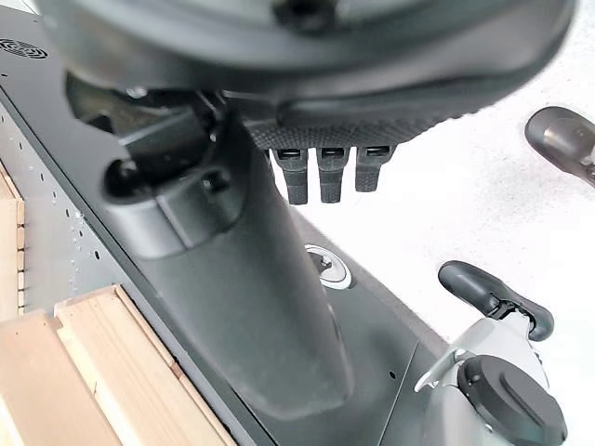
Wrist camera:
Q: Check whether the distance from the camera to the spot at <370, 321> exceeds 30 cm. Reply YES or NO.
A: YES
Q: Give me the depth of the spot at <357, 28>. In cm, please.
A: It's 4.2 cm away.
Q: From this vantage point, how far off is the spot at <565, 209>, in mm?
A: Somewhere near 429 mm.
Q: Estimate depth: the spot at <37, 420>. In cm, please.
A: 25.0 cm, roughly.
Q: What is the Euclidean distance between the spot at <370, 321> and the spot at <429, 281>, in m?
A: ~0.145 m
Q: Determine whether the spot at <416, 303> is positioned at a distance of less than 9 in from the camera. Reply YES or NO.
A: NO
